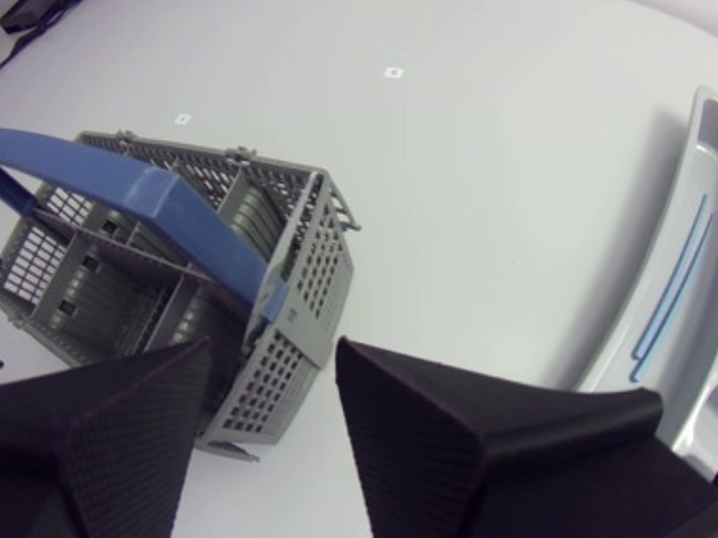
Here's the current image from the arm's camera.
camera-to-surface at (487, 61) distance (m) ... 0.394
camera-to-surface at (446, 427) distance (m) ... 0.068
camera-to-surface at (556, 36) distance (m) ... 0.398
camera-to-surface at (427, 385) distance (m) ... 0.082
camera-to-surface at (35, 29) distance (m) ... 0.675
